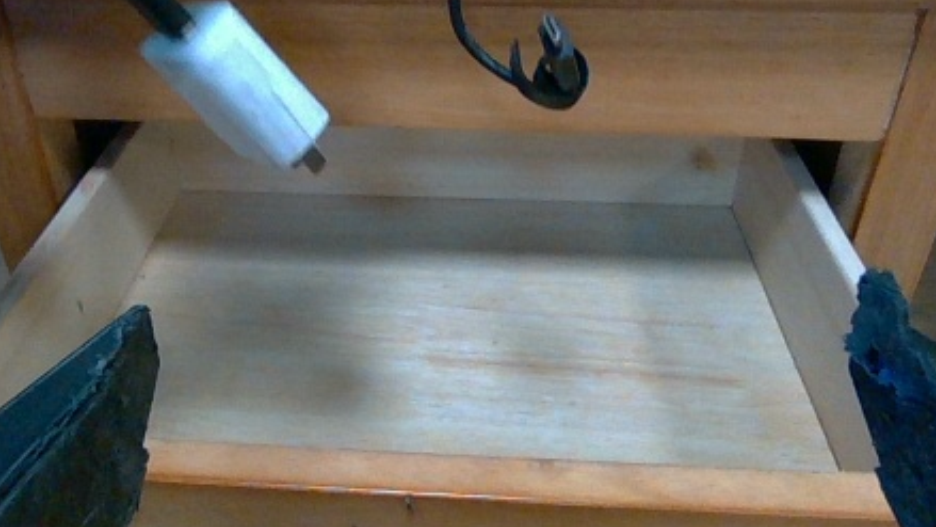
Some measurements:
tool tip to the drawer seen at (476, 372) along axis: 0.215 m
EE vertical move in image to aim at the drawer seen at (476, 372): down
